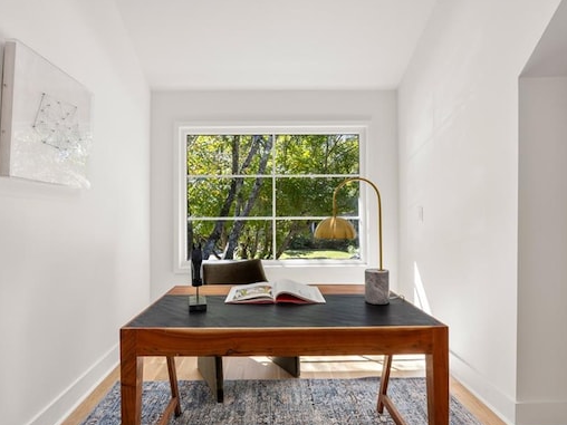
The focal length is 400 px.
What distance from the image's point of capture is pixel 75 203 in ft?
7.54

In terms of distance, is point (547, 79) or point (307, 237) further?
point (307, 237)

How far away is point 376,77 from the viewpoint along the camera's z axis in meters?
3.83

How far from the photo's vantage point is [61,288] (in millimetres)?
2149

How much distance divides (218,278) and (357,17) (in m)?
2.27

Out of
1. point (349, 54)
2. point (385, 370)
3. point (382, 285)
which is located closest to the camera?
point (382, 285)

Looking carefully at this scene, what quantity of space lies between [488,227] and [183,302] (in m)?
1.72

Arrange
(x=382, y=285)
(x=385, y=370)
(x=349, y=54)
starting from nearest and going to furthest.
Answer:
(x=382, y=285) → (x=385, y=370) → (x=349, y=54)

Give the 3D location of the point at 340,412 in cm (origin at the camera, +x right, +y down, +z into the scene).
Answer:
(31, 108, 219)

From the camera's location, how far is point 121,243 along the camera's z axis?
3.07 m

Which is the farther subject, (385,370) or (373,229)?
(373,229)

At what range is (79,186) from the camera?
2299mm

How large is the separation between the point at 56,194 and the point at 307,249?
2.53 m

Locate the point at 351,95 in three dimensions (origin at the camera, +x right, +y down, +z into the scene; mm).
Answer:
(661, -1153, 3994)

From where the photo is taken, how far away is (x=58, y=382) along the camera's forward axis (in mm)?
2092

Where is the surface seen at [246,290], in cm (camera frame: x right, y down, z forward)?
(-18, 38, 196)

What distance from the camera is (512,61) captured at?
2088 mm

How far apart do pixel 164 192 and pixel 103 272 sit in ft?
4.57

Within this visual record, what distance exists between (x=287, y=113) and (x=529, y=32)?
2.32 meters

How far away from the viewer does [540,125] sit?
2042mm

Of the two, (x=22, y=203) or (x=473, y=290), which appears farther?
(x=473, y=290)

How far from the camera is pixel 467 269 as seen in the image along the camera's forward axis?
101 inches

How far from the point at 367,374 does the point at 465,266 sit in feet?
3.20
